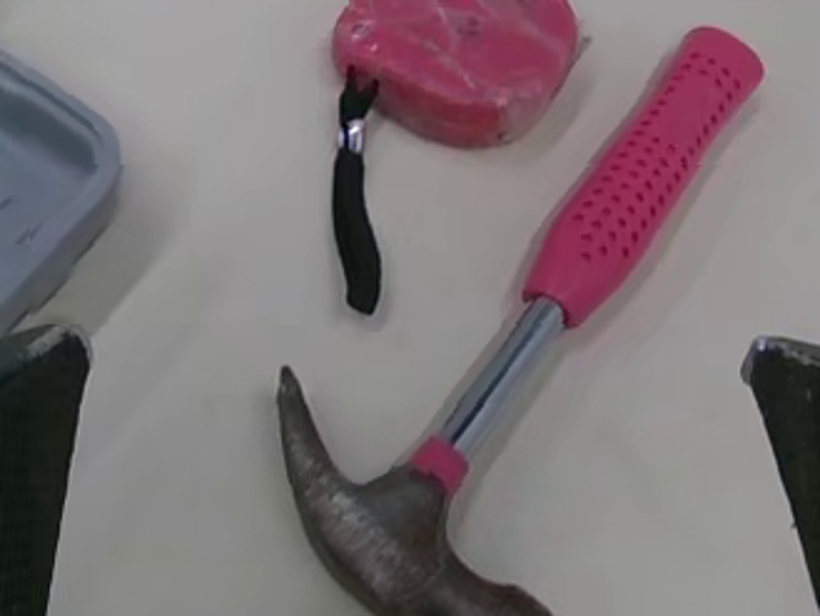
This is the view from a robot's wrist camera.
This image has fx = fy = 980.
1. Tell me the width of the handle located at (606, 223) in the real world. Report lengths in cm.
Maybe 2.1cm.
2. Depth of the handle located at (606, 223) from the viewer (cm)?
The camera is 23.0cm from the handle located at (606, 223).
